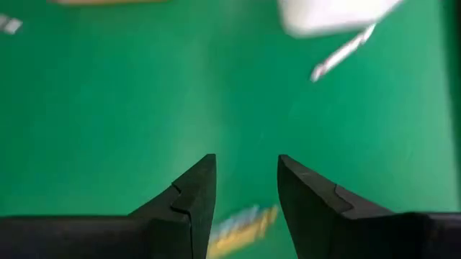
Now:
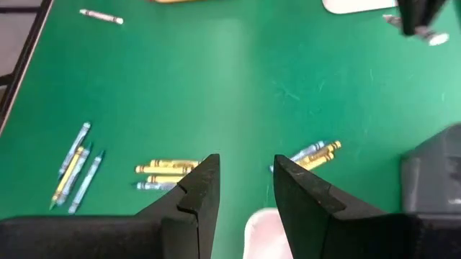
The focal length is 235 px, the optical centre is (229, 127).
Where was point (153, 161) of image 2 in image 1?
hidden
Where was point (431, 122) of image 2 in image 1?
[386, 189]
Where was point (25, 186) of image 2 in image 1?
out of view
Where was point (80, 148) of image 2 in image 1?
out of view
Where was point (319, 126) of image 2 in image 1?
[253, 189]
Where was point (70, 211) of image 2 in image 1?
out of view
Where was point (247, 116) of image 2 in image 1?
[167, 173]
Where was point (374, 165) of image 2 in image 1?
hidden
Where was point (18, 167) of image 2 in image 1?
out of view
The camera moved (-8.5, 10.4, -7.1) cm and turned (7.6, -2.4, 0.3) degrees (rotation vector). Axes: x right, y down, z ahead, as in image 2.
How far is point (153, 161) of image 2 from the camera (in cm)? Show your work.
Same point in image 1: hidden, so can't triangulate
Depth ~ 32.1 cm
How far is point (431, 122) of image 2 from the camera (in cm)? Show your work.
Same point in image 1: (386, 189)
Lens distortion: small
With the camera's turn undone = (386, 189) rotated by (-7.6, 2.4, -0.3) degrees = (409, 225)
Parallax in y = 225 - 122 = 103 px
Pixels from centre = 225 - 127 = 98 px
Depth = (focal length * move down - pixels from centre * move ahead) / parallax = (235 * 10.4 - 98 * (-7.1)) / 103 = (2444 - (-695.8)) / 103 = 3139.8 / 103 = 30.5 cm
